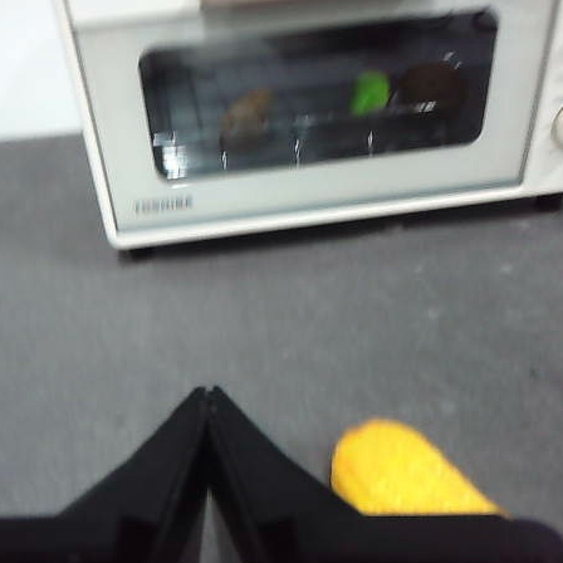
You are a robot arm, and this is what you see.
(1) How far left or right should I steer the arm to line up with the oven?
Solution: 0.9 inches to the right
(2) How far is the oven in front of your fingers, counting only the gripper's forward direction?
Solution: around 11.3 inches
(3) Which way, up or down in the wrist camera picture, should the jaws move so they point straight at the oven?
Solution: up
